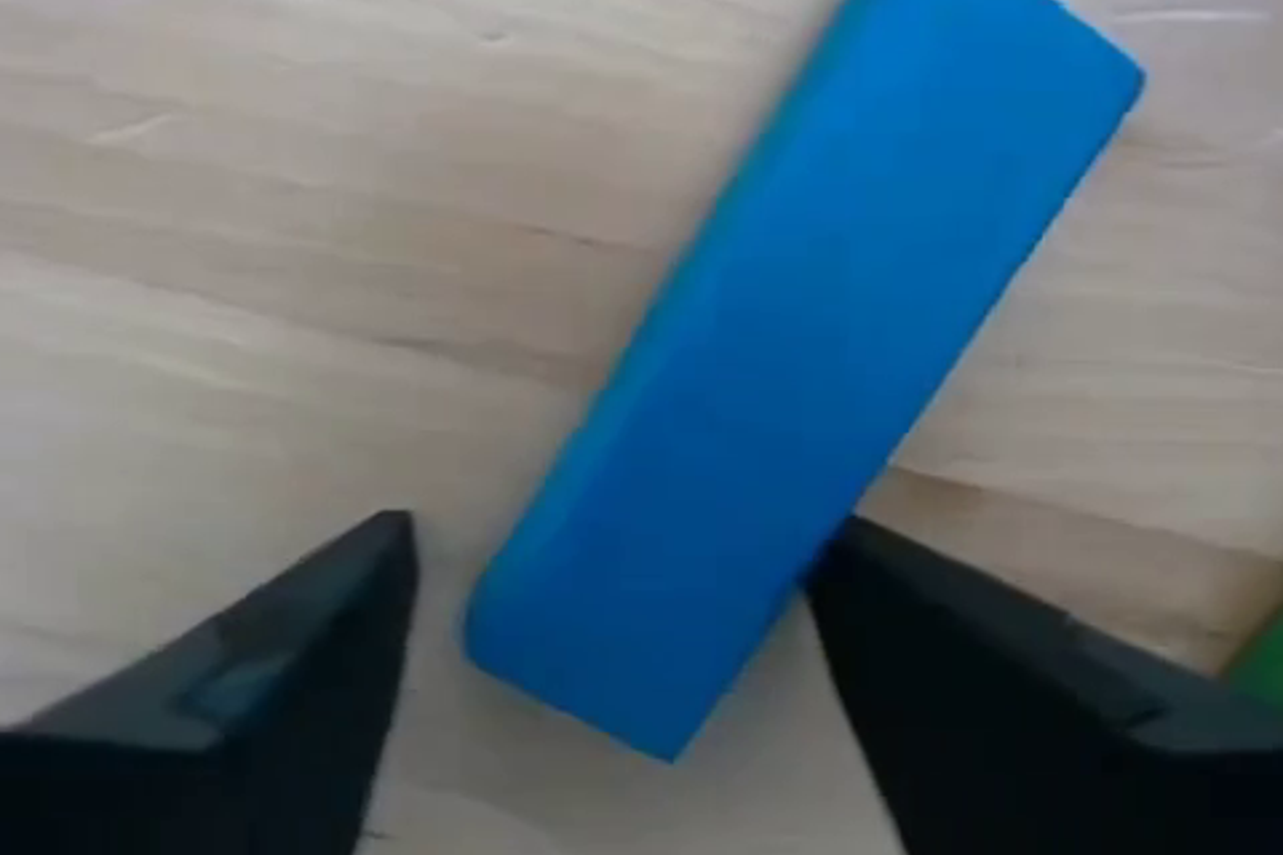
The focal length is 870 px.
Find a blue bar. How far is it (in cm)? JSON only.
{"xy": [800, 362], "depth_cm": 9.1}
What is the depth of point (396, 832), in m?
0.12
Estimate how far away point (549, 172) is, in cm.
9.5
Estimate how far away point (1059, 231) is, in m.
0.10
